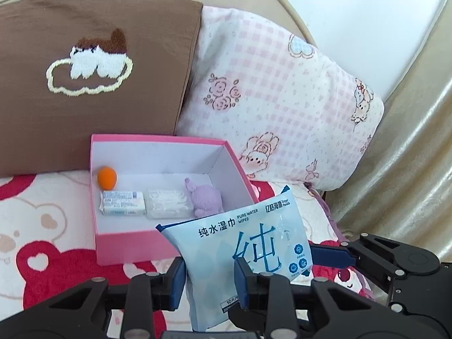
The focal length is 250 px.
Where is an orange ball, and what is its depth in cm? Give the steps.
Position in the image: (106, 177)
Edge pixels: (107, 166), (107, 190)
Span in the image = 190 − 166 = 24 px
Real span ≈ 4.6 cm
Distance from the camera = focal length × real span / span in the image = 250 × 4.6 / 24 = 47.9 cm
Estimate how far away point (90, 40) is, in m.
0.323
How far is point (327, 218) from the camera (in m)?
0.678
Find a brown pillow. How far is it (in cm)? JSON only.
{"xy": [34, 76], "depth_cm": 30.7}
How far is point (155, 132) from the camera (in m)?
0.473
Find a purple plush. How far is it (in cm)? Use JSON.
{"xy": [205, 196], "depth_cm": 50.1}
